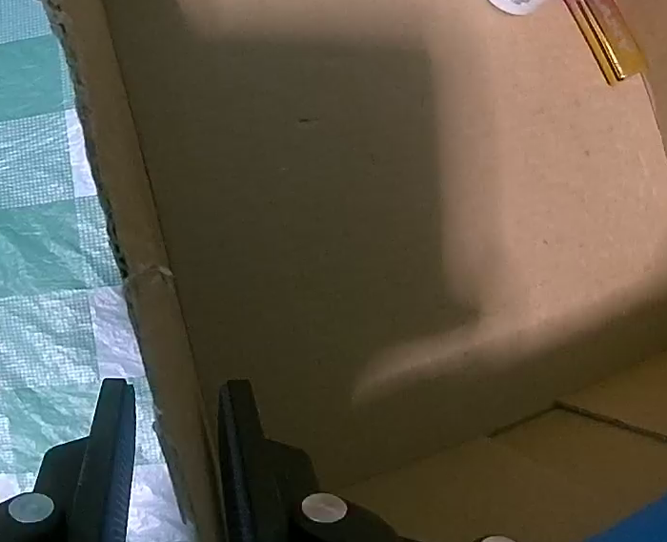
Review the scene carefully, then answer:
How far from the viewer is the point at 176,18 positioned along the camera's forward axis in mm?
179

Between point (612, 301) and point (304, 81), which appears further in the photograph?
point (612, 301)

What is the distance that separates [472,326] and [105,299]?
0.409ft

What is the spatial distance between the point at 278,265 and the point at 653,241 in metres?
0.164

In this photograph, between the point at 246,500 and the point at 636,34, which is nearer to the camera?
the point at 246,500

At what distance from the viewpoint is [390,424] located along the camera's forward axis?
195mm

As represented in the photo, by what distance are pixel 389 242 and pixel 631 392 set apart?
0.109m

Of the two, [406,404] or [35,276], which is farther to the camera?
[406,404]

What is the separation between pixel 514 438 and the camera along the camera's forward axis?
19.5 centimetres

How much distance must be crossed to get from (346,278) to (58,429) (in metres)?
0.106

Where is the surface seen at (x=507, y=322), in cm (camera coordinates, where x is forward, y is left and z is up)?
(20.7, -6.4, -1.8)

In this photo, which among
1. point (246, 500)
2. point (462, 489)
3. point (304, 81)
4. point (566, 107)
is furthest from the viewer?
point (566, 107)

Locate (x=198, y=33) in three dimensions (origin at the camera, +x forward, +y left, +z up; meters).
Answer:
(0.181, 0.042, 0.080)

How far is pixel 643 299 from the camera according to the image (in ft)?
0.738

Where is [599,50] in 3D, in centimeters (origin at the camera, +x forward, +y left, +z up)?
(21.7, -11.8, 8.7)

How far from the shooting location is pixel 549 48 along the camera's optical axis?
0.216 metres

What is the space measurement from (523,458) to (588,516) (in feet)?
0.158

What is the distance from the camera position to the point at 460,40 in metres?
0.206

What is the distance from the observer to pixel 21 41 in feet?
0.549

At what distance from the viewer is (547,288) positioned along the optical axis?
21.2cm

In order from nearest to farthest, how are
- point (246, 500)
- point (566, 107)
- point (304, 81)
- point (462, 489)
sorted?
point (246, 500) → point (462, 489) → point (304, 81) → point (566, 107)

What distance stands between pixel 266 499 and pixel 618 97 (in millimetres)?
221

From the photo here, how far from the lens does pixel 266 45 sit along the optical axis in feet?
0.614
